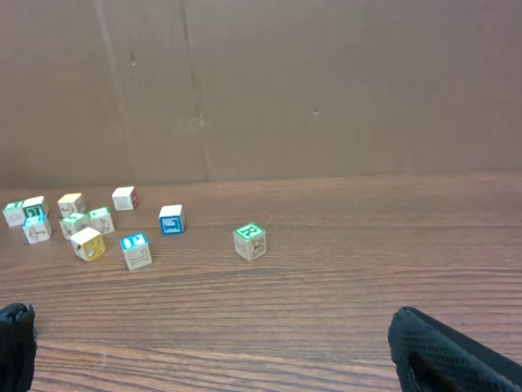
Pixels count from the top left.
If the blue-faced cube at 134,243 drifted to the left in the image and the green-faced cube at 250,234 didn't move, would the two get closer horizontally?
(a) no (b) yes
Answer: a
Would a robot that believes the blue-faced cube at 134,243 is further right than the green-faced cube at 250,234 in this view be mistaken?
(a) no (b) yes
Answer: b
